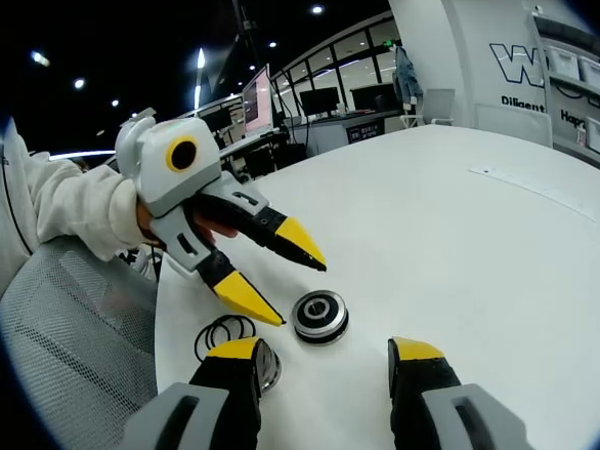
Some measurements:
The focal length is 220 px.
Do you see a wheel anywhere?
Yes

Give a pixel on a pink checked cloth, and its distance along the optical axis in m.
No pink checked cloth in this image

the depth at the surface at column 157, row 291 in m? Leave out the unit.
0.285

